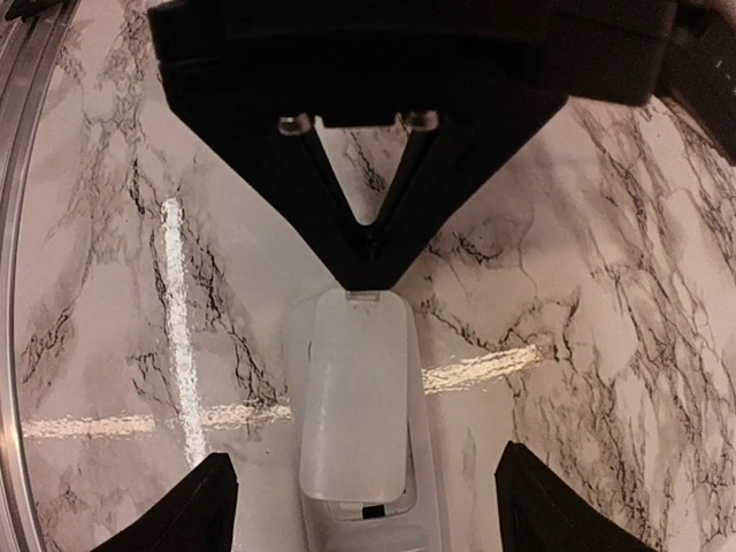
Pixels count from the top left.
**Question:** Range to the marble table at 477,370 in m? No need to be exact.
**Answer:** It's roughly 0.14 metres from the lens.

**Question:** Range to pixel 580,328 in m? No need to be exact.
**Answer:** It's roughly 0.15 metres from the lens.

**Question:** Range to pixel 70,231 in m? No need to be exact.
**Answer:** It's roughly 0.15 metres from the lens.

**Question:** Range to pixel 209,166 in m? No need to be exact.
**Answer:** It's roughly 0.16 metres from the lens.

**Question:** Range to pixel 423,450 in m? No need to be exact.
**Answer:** It's roughly 0.12 metres from the lens.

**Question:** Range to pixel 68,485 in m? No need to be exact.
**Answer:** It's roughly 0.12 metres from the lens.

